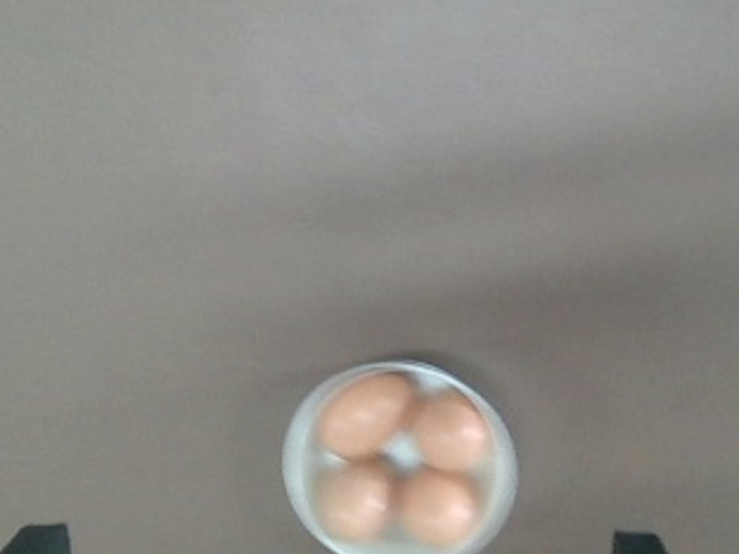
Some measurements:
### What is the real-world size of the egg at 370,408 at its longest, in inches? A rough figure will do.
2 in

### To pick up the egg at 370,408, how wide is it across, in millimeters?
38 mm

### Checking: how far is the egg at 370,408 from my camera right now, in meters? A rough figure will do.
0.50 m

